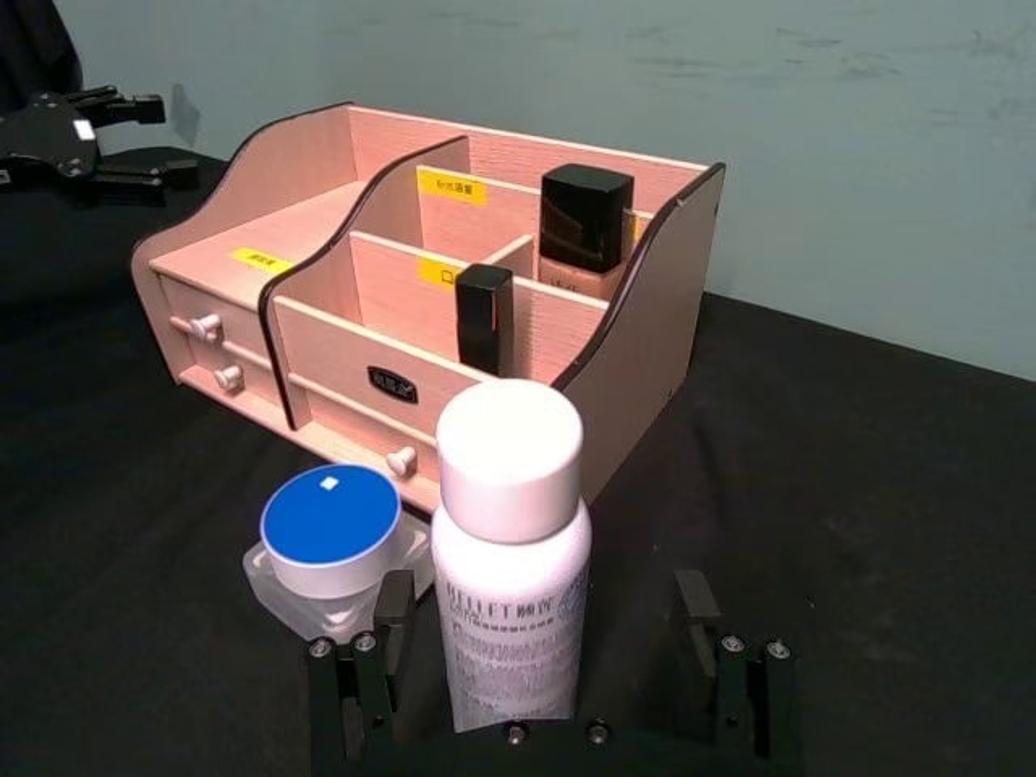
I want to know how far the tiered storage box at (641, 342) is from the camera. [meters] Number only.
0.305

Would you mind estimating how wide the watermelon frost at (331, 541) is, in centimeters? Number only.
5.0

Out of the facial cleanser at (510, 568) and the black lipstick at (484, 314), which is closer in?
facial cleanser

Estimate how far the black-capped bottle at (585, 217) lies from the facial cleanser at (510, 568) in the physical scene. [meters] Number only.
0.182

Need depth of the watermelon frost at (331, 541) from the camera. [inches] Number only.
9.2

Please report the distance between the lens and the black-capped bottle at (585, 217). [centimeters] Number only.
28.7

